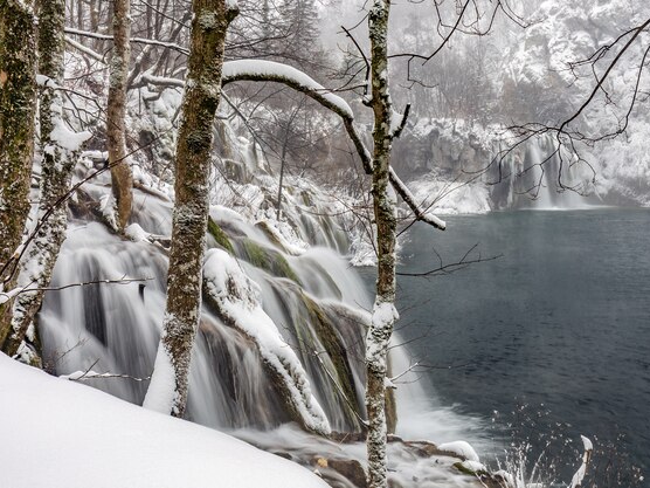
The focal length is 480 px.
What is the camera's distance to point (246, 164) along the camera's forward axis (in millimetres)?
20619

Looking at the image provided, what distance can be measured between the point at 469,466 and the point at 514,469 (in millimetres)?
1855

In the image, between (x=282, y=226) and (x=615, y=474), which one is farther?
(x=282, y=226)

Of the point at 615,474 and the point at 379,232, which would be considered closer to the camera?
the point at 379,232

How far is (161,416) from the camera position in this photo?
195 centimetres

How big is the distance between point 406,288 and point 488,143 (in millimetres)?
41231

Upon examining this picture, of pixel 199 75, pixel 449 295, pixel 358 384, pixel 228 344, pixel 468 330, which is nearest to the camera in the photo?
pixel 199 75

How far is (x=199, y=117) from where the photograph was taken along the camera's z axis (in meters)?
2.79

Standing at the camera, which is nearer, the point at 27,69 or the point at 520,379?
the point at 27,69

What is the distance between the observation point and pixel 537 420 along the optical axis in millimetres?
11183

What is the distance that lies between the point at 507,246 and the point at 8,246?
2934 cm

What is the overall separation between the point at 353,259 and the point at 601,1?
82.4m

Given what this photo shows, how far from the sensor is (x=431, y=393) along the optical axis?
1275 centimetres

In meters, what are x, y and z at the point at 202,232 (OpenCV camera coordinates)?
(-0.74, -0.07, 2.93)

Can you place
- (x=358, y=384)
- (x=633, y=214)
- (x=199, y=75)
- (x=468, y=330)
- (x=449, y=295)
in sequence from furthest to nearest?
(x=633, y=214) > (x=449, y=295) > (x=468, y=330) > (x=358, y=384) > (x=199, y=75)

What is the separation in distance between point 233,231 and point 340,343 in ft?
9.70

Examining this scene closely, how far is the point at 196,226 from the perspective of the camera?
2.89m

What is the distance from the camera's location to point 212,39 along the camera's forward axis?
2.76 metres

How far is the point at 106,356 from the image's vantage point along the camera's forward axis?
5.79 metres

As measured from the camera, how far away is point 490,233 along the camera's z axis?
3373cm

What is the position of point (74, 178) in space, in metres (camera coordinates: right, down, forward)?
(-4.29, -1.12, 8.31)

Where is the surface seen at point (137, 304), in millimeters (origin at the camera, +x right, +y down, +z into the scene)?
(-2457, 796, 6350)

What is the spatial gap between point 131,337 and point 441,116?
62.5 meters
